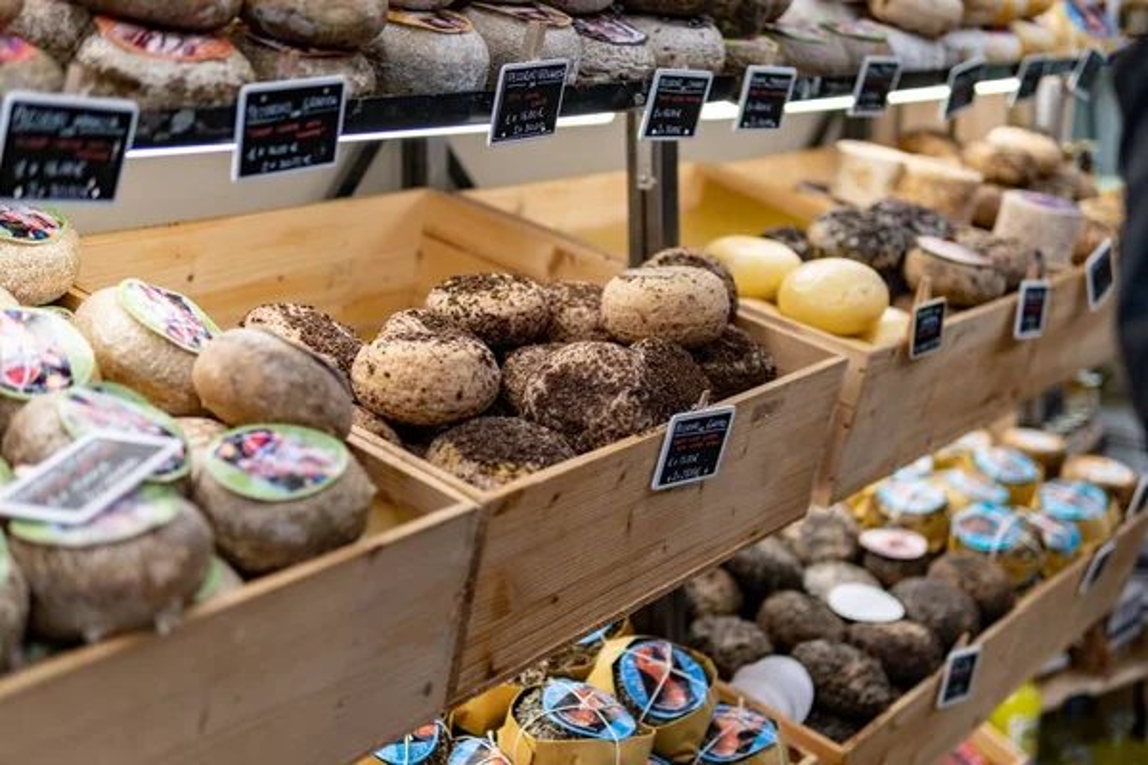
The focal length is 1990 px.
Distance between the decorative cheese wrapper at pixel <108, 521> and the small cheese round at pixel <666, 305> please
Approx. 2.3 ft.
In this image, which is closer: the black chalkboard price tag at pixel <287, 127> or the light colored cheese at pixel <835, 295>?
The black chalkboard price tag.
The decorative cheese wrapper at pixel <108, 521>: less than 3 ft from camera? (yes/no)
No.
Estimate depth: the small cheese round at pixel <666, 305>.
Approx. 6.4 ft.
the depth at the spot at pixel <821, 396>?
Approx. 6.7 ft.
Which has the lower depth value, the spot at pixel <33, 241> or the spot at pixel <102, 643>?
The spot at pixel <102, 643>.
